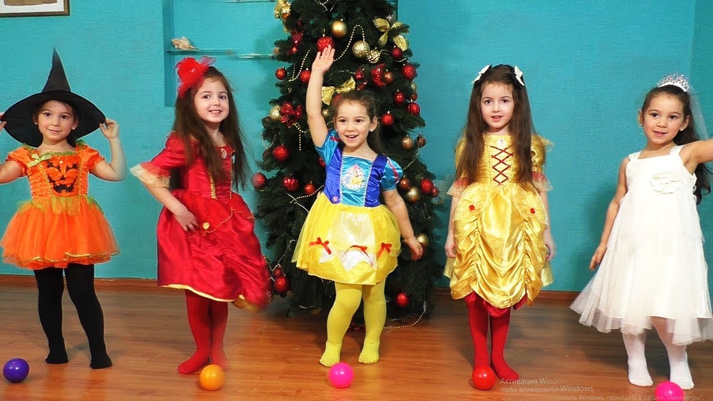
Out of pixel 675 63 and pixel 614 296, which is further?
pixel 675 63

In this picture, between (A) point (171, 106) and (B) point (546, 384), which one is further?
(A) point (171, 106)

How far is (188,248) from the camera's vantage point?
2385 millimetres

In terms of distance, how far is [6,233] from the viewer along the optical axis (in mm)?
2594

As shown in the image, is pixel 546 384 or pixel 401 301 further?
pixel 401 301

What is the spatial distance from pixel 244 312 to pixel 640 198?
7.45 ft

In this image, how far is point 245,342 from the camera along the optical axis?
115 inches

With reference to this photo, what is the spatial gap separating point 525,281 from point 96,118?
208cm

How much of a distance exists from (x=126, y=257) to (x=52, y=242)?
162 cm

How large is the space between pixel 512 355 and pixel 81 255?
6.80 ft

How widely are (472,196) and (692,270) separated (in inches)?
36.7

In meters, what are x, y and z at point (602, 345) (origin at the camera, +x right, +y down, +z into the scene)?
(1.27, 0.75, 2.91)

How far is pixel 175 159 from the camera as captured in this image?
7.79ft

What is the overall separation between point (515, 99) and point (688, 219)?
0.87 metres

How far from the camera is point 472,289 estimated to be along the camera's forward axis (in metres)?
2.43

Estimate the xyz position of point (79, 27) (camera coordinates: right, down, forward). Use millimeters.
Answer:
(-1916, -1199, 3902)

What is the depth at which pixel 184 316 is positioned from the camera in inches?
133

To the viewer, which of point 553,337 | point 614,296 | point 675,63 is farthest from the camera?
point 675,63

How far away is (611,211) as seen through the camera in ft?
8.46

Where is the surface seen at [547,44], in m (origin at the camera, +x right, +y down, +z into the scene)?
(1.24, -1.01, 3.65)

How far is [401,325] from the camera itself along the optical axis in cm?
322

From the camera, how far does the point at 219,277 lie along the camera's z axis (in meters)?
2.37

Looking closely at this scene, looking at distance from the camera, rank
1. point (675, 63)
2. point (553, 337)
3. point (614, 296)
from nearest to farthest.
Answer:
point (614, 296) < point (553, 337) < point (675, 63)
